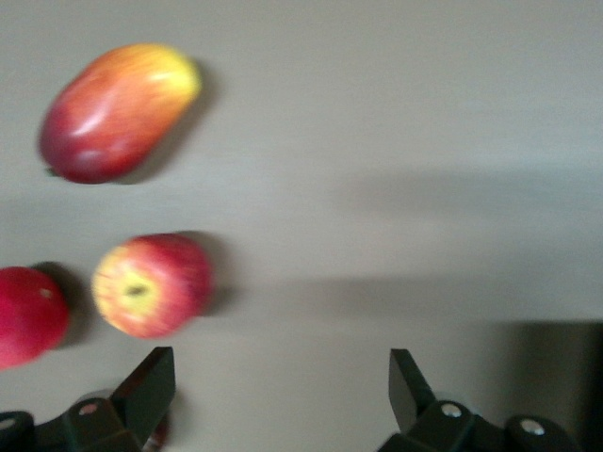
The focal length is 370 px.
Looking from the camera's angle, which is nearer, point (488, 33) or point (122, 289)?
point (122, 289)

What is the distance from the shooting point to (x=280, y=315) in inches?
11.30

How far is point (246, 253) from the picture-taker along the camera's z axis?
11.20 inches

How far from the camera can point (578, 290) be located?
0.264m

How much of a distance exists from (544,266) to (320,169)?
0.179 m

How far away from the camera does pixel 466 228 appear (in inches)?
10.52

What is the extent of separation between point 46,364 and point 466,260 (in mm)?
359

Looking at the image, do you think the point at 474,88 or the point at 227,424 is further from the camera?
the point at 227,424

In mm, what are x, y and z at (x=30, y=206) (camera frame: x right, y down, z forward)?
(-226, -19, 299)

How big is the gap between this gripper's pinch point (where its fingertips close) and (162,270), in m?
0.109

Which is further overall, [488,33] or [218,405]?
[218,405]

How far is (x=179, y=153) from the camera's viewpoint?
11.09 inches

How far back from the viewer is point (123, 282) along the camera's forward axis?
0.754 ft

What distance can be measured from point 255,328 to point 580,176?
26.3cm

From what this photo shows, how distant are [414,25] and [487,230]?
155mm

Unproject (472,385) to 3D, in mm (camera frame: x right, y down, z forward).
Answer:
(130, 120, 279)

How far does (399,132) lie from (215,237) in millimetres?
160

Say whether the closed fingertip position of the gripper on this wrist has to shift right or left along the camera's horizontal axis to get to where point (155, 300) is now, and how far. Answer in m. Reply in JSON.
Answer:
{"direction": "left", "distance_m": 0.084}

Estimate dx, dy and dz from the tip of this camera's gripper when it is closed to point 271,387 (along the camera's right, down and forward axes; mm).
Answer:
(-16, 65, 130)

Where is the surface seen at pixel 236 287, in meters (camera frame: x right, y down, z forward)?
(-0.053, 0.045, 0.288)

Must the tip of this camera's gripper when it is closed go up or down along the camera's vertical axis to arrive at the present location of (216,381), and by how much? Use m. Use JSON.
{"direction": "down", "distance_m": 0.063}

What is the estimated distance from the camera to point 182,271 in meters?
0.234

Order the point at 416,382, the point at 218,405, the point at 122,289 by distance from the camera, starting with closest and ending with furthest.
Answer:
the point at 416,382
the point at 122,289
the point at 218,405

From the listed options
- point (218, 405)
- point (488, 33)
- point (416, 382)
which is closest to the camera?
point (416, 382)

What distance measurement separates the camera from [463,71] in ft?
0.839

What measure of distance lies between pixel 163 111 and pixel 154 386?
18.0 centimetres

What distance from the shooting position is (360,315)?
11.06 inches
